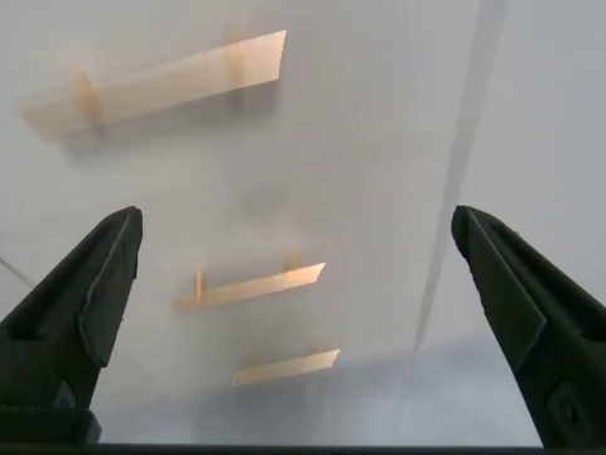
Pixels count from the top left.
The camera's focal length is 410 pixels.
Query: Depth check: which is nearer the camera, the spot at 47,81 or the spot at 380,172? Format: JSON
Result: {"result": "spot at 47,81"}
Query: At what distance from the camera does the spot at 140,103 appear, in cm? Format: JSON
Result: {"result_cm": 27.4}
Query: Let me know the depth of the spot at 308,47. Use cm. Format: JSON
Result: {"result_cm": 27.6}
